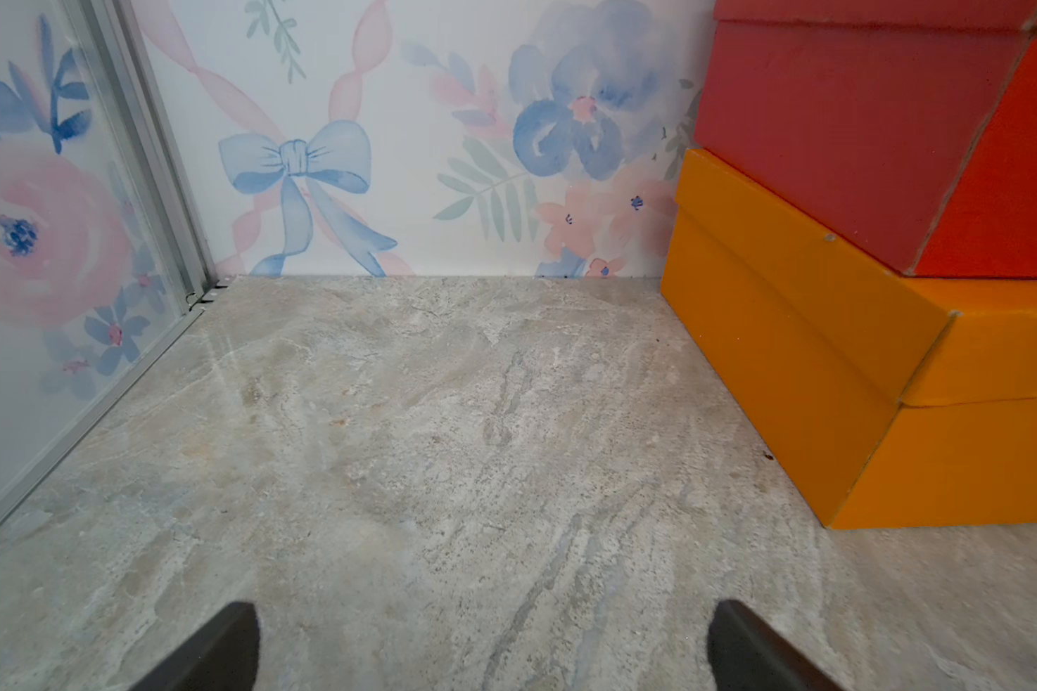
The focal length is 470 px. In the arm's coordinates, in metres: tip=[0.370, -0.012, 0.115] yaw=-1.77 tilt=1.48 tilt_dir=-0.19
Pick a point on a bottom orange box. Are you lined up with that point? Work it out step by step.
Bottom orange box: at (935, 400)
Spot straight below the gripper: below the image
Gap right in the image ≈ 0.177 m
Gap up in the image ≈ 0.097 m
Image right, in the arm's axes = (cos(yaw), sin(yaw)) = (cos(-1.77), sin(-1.77)) = (-0.198, -0.980)
Image up, in the arm's axes = (-sin(yaw), cos(yaw)) = (0.980, -0.198)
Move = gap right * image right + gap up * image up = 0.177 * (-0.198, -0.980) + 0.097 * (0.980, -0.198) = (0.060, -0.193) m
Target = tip + move = (0.370, -0.012) + (0.060, -0.193) = (0.430, -0.205) m
Length of the move = sqrt(0.060^2 + (-0.193)^2) = 0.202 m
Lined up (within 0.02 m)? 0.202 >= 0.02, so no
